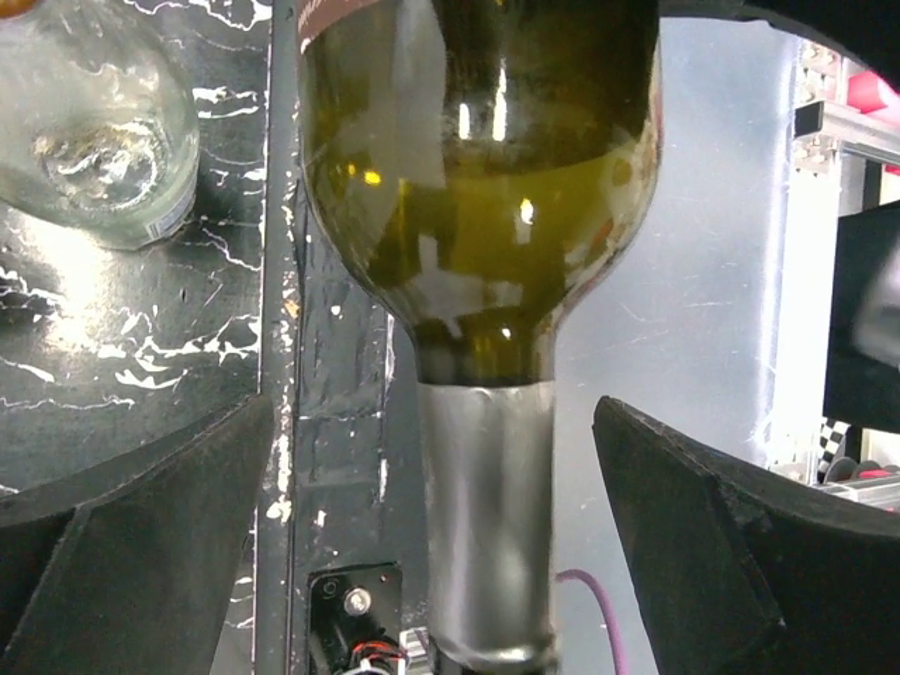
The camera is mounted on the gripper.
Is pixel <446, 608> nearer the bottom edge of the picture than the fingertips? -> yes
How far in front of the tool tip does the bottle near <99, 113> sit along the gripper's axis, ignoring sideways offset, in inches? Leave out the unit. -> 3.4
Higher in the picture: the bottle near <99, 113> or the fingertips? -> the bottle near <99, 113>
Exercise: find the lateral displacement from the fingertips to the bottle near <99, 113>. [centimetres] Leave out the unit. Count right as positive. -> -10.8
